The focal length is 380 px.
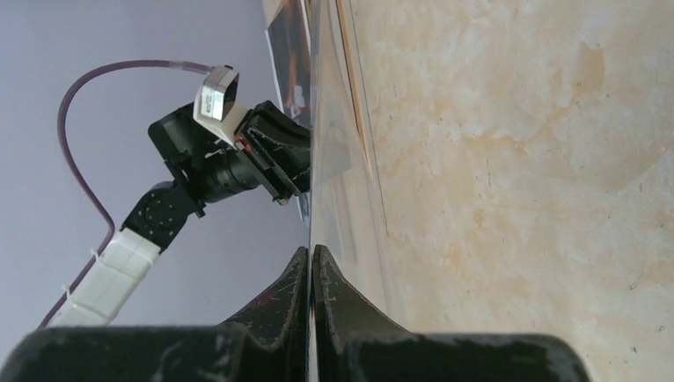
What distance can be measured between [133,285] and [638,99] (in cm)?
49.1

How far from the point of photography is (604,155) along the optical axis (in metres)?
0.160

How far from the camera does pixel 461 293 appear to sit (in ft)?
0.946

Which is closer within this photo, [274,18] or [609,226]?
[609,226]

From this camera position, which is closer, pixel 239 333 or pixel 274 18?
pixel 239 333

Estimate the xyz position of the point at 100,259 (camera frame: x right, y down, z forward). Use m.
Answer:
(-0.279, 0.080, 0.434)

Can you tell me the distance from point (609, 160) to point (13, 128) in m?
0.924

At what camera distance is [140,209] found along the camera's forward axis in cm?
44.1

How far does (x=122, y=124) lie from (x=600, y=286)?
831 mm

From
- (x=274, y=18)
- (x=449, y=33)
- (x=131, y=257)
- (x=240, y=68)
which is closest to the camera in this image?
(x=449, y=33)

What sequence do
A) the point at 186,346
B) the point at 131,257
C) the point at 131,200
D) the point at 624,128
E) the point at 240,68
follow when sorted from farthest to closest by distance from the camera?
the point at 240,68
the point at 131,200
the point at 131,257
the point at 624,128
the point at 186,346

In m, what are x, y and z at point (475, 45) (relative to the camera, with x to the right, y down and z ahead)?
(0.078, -0.083, 0.219)

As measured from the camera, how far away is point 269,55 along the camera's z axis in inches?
33.30

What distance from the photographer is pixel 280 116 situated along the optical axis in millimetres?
423

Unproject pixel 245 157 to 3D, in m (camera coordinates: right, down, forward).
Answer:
(-0.099, -0.036, 0.407)

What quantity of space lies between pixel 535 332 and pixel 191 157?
373mm

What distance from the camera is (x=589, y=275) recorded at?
17.9cm

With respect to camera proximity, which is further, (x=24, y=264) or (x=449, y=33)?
(x=24, y=264)

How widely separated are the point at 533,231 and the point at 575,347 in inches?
2.41

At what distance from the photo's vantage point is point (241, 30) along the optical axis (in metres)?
0.830

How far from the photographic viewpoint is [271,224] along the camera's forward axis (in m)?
0.844

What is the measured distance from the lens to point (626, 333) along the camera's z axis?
167mm

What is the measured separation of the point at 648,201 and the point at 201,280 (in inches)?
31.45
